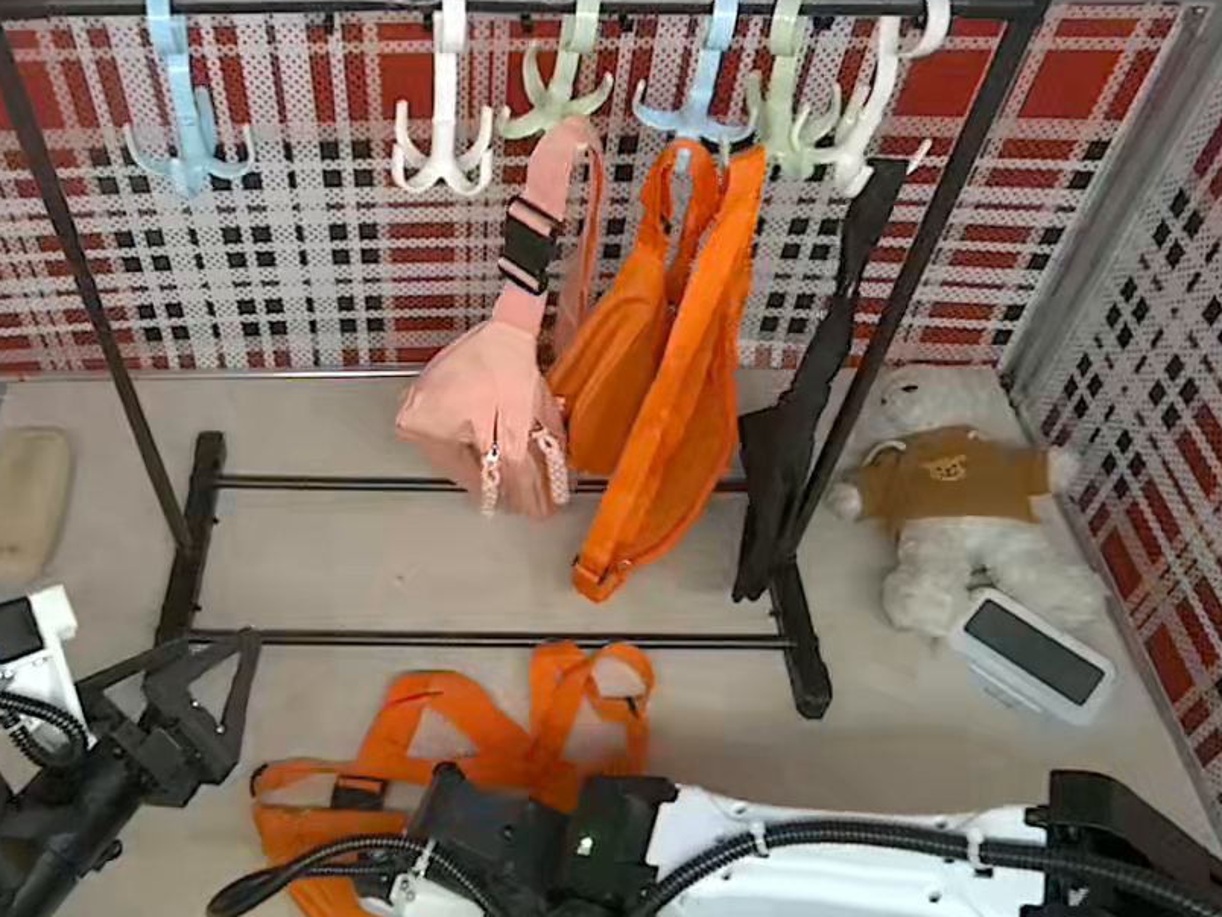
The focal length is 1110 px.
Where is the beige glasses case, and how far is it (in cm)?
(25, 496), 108.9 cm
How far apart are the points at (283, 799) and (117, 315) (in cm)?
58.2
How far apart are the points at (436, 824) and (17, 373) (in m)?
0.863
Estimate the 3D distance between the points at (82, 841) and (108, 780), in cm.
3.3
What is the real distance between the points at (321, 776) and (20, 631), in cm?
38.8
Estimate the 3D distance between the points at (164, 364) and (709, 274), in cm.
71.9
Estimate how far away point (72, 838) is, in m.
0.591
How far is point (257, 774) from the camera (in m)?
0.905
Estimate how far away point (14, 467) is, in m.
1.101
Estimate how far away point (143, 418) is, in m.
0.927
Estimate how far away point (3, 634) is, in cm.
60.4
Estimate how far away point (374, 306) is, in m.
1.234
